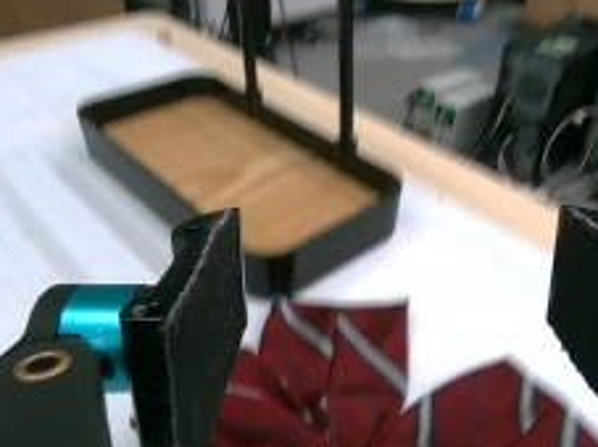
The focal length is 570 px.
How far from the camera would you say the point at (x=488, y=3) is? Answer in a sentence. The camera is 112.3 in from the point at (x=488, y=3).
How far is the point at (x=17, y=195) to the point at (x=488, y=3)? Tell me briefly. Around 116.9 in, point to point.
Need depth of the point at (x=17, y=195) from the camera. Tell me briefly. 13.3 in, roughly.
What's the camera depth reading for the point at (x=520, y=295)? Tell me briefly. Depth: 10.4 in.
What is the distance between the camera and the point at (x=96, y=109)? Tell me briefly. Approximately 14.5 in.
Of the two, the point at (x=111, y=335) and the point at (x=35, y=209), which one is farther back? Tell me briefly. Looks like the point at (x=35, y=209).
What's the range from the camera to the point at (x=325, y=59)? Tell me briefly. Close to 89.6 in.
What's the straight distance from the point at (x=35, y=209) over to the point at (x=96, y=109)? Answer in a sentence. The distance is about 3.1 in.
